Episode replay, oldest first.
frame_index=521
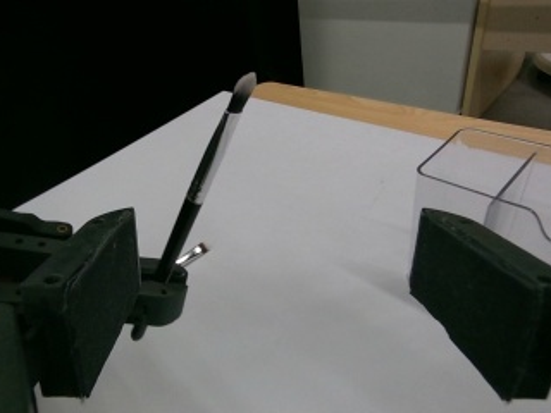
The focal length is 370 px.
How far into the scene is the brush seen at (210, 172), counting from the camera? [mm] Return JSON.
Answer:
{"answer_mm": 135}
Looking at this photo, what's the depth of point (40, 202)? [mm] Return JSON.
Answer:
{"answer_mm": 456}
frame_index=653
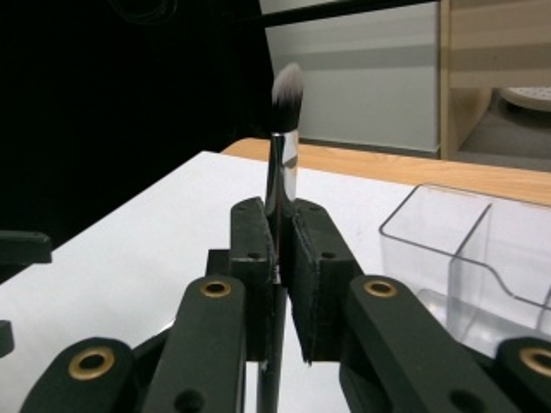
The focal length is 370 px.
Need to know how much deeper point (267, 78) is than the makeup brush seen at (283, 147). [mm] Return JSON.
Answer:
{"answer_mm": 1425}
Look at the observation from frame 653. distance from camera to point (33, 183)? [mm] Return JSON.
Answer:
{"answer_mm": 1127}
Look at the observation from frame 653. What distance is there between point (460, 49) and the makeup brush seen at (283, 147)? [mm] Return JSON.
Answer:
{"answer_mm": 1427}
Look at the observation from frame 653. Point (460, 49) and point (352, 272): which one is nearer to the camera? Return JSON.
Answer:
{"answer": "point (352, 272)"}
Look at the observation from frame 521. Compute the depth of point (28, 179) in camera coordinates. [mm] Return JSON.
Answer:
{"answer_mm": 1136}
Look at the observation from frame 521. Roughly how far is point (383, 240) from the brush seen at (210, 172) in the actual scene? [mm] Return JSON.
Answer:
{"answer_mm": 227}
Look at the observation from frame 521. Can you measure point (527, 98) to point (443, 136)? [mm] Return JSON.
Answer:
{"answer_mm": 1452}
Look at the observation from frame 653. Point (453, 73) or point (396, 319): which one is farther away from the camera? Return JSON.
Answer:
{"answer": "point (453, 73)"}
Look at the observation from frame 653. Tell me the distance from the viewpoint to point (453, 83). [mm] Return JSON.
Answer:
{"answer_mm": 1356}
